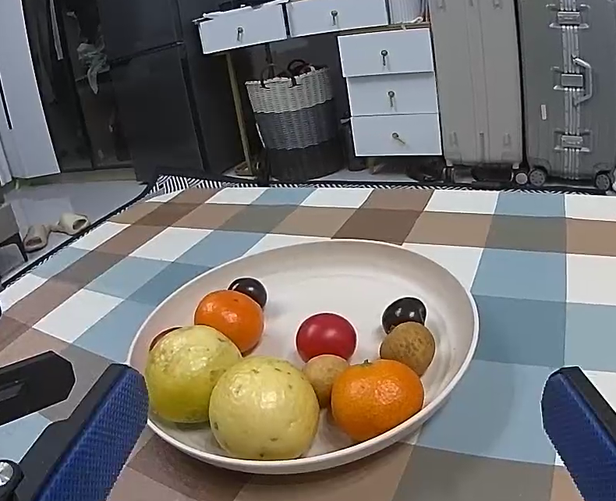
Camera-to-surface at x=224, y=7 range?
~1.69 m
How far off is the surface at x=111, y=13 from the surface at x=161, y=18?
~0.31 m
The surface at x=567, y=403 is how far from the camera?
~0.09 m
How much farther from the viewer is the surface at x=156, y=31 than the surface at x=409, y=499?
~1.65 m
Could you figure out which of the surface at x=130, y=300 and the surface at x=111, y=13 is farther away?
the surface at x=111, y=13
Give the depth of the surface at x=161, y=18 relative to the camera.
~1.78 m
